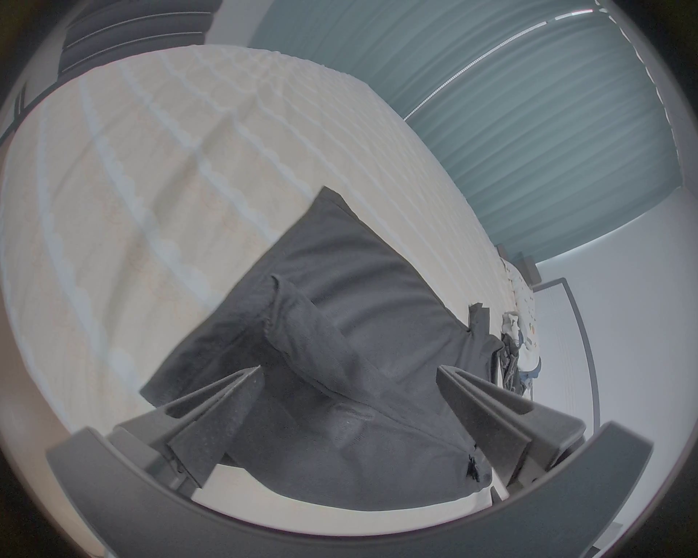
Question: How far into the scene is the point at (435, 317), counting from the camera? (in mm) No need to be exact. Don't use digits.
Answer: two hundred seventy-five millimetres

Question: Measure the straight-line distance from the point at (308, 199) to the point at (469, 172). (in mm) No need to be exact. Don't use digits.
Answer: one thousand five hundred twelve millimetres

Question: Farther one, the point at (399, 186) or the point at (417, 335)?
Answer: the point at (399, 186)

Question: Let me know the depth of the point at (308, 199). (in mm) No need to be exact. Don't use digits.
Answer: two hundred six millimetres

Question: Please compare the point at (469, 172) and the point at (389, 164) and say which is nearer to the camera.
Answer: the point at (389, 164)

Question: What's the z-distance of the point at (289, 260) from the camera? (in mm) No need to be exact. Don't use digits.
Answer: one hundred sixty-two millimetres

